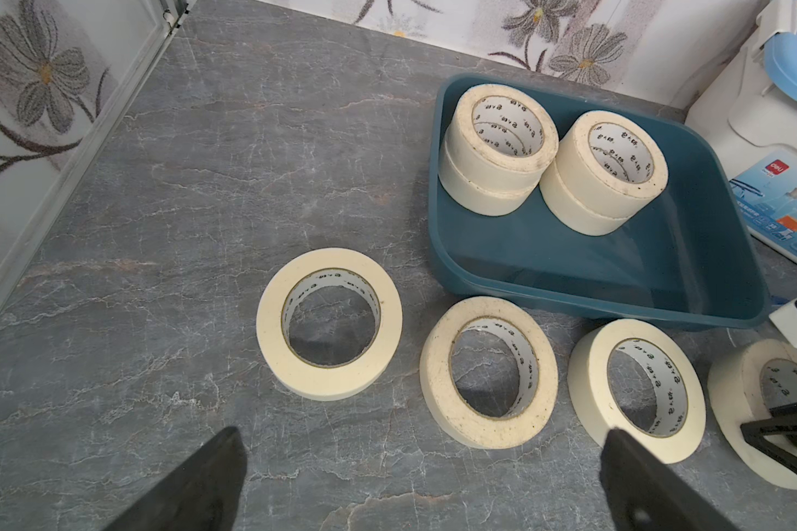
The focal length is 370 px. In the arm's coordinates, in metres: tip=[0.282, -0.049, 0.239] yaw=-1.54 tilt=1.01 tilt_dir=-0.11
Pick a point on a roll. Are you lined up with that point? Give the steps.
Roll: pixel (320, 268)
Where the gripper would land if lowered vertically: (354, 461)
Error right in the picture ≈ -0.043 m
Error up in the picture ≈ 0.135 m
Picture right, in the arm's axes = (cos(yaw), sin(yaw)) = (cos(-1.54), sin(-1.54)) = (0.031, -1.000)
Picture up, in the arm's axes = (-sin(yaw), cos(yaw)) = (1.000, 0.031)
Move = error right × picture right + error up × picture up = -0.043 × (0.031, -1.000) + 0.135 × (1.000, 0.031) = (0.134, 0.047) m
Goal = tip + move = (0.282, -0.049) + (0.134, 0.047) = (0.416, -0.002) m
Length of the move = √(0.134² + 0.047²) = 0.142 m
Lined up (within 0.02 m)? 0.142 ≥ 0.02, so no
